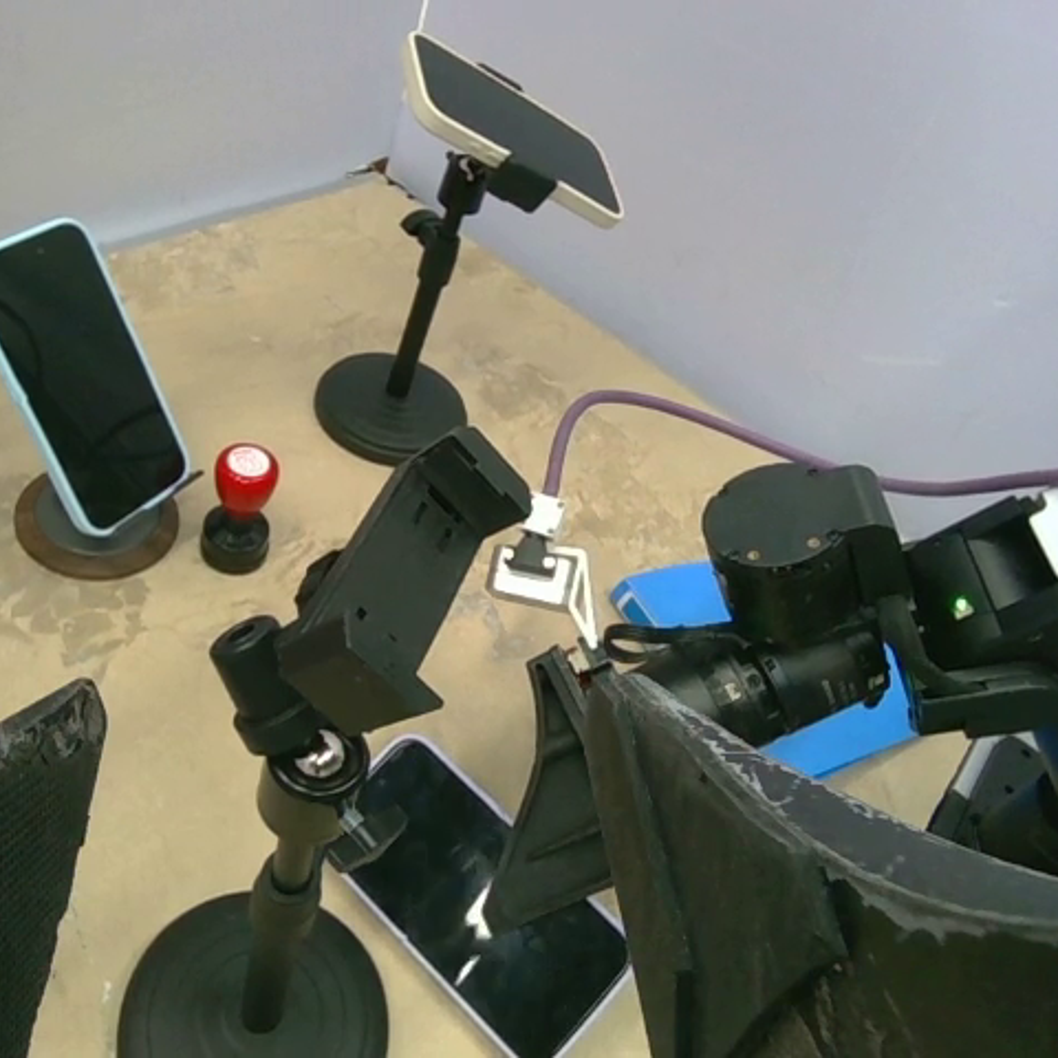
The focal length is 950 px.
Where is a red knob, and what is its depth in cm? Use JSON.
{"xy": [245, 463], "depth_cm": 51.9}
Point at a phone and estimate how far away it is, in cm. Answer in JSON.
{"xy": [51, 320], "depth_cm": 45.9}
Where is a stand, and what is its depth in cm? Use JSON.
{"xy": [84, 556], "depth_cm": 53.5}
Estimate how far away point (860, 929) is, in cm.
7.1
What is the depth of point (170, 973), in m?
0.391
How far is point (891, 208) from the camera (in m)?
0.699
